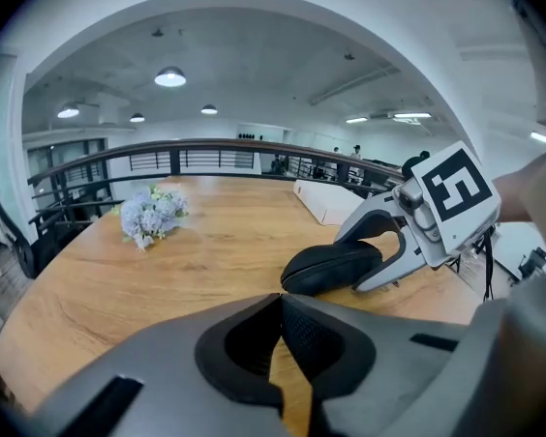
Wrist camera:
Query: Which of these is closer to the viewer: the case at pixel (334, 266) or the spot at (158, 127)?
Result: The case at pixel (334, 266).
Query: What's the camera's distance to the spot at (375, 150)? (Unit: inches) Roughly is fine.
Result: 169 inches.
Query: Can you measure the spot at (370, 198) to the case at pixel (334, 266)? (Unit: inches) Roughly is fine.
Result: 4 inches.
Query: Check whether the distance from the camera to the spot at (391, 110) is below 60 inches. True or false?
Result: False.
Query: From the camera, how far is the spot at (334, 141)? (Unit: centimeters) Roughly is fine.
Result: 524 centimeters.
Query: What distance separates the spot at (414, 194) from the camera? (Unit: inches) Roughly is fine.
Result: 5 inches.
